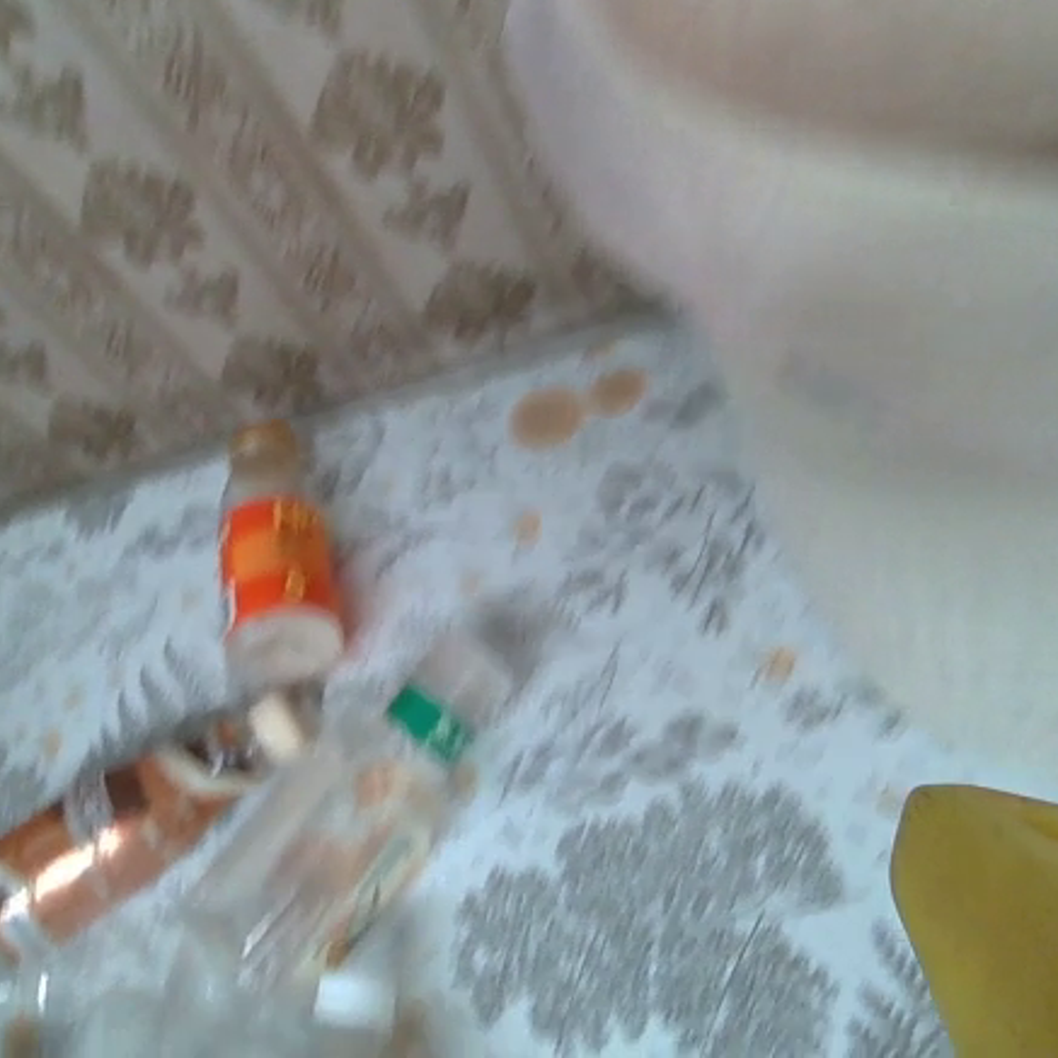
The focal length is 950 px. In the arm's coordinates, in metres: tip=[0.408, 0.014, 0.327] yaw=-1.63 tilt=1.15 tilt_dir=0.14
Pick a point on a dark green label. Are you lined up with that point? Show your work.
Dark green label: pixel (437, 729)
Going straight down, the gripper lands: below the picture
Offset right in the picture ≈ -0.107 m
Offset up in the picture ≈ 0.131 m
Picture right, in the arm's axes = (cos(yaw), sin(yaw)) = (cos(-1.63), sin(-1.63)) = (-0.059, -0.998)
Picture up, in the arm's axes = (-sin(yaw), cos(yaw)) = (0.998, -0.059)
Move = offset right × picture right + offset up × picture up = -0.107 × (-0.059, -0.998) + 0.131 × (0.998, -0.059) = (0.137, 0.099) m
New position = tip + move = (0.408, 0.014) + (0.137, 0.099) = (0.545, 0.113) m
Length of the move = √(0.137² + 0.099²) = 0.169 m
Lined up (within 0.02 m)? 0.169 ≥ 0.02, so no
